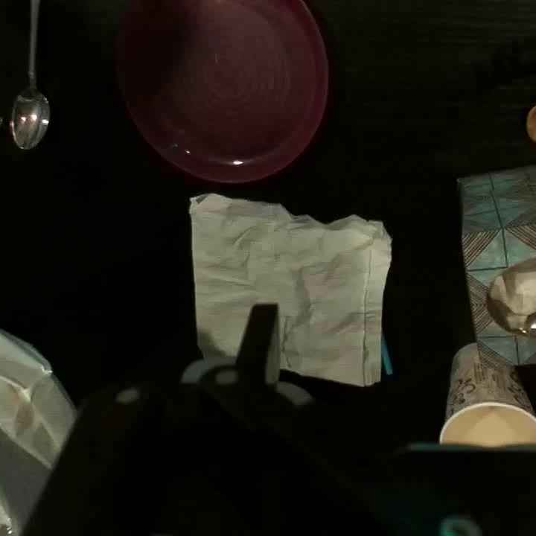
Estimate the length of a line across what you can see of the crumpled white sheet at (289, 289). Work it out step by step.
Real span ≈ 19.9 cm
Edge pixels: (194, 275), (382, 304)
Apparent span = √((382 − 194)² + (304 − 275)²) = 190 px
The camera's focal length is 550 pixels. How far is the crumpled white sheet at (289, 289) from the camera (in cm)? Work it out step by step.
Depth = focal length × real span / apparent span = 550 × 19.9 / 190 = 57.6 cm
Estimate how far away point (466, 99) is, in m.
0.45
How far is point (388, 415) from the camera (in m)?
0.61
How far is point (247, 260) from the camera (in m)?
0.56
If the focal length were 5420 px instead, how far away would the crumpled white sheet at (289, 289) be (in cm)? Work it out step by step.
Depth = focal length × real span / apparent span = 5420 × 19.9 / 190 = 567.7 cm
